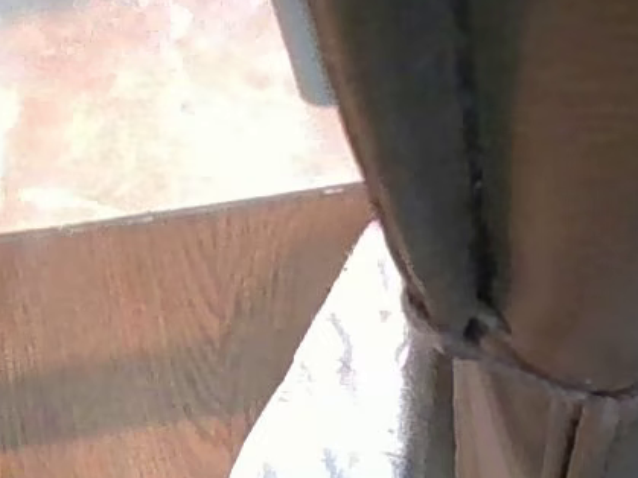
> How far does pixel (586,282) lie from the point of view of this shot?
It's roughly 2.6 in from the lens.
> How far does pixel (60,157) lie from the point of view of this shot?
It's roughly 27.9 in from the lens.
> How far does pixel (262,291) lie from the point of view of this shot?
It's roughly 25.5 in from the lens.
